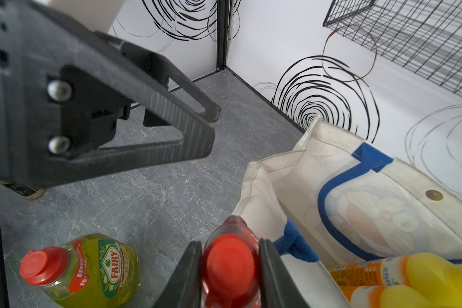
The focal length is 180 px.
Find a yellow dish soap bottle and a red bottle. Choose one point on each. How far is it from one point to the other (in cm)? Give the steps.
Yellow dish soap bottle: pixel (85, 272), depth ≈ 20.2 cm
Red bottle: pixel (231, 277), depth ≈ 7.5 cm
Offset in the image plane ≈ 18.3 cm
Depth offset = 20.2 - 7.5 = 12.7 cm
Distance = √(offset in the image plane² + depth offset²) = √(18.3² + 12.7²) = 22.3 cm
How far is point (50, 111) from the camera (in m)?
0.069
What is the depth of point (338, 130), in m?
0.244
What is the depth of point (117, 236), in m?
0.363
